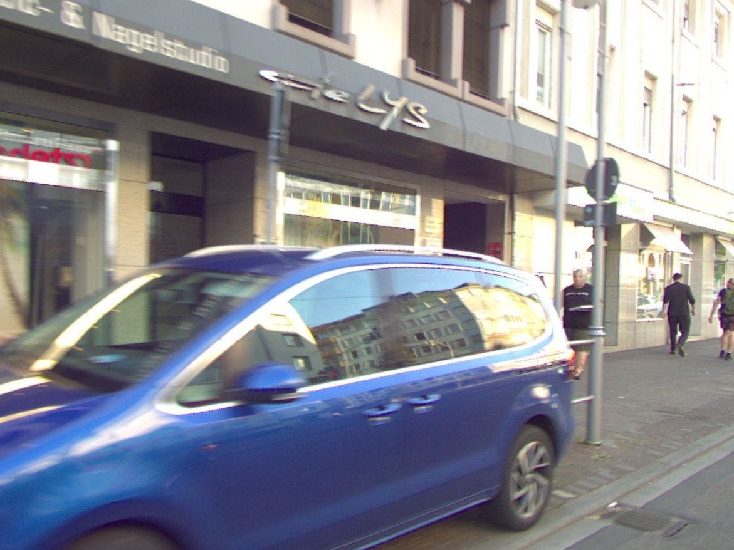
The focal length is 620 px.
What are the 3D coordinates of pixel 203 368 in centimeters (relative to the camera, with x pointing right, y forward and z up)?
(-113, 415, -62)

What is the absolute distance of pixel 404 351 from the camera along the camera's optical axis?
10.6 ft

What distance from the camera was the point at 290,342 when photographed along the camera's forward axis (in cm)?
368

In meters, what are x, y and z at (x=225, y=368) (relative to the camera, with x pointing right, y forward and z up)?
(-0.92, 3.97, -0.59)

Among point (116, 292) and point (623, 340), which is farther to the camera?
point (623, 340)

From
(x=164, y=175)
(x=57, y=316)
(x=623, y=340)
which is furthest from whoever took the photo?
(x=623, y=340)

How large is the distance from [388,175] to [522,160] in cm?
190

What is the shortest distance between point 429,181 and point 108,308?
24.3 feet

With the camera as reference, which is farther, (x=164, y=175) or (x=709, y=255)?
(x=709, y=255)

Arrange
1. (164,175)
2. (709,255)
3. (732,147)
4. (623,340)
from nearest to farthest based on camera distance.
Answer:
(164,175), (623,340), (709,255), (732,147)

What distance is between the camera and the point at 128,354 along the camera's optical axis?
2722 millimetres

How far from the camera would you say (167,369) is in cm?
399

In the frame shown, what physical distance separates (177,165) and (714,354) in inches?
523

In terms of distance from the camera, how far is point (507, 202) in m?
12.1

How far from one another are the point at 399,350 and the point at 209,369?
1542 millimetres

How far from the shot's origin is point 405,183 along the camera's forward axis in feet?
32.7

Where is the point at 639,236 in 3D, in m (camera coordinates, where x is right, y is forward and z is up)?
(7.52, 18.82, 1.01)

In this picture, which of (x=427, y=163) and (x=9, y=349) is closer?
(x=9, y=349)

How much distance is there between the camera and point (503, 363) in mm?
3861

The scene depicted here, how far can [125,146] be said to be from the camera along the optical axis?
6.27 metres

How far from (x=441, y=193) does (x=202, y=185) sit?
5.04 meters

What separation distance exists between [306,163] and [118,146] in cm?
347

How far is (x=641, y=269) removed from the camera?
17.0m
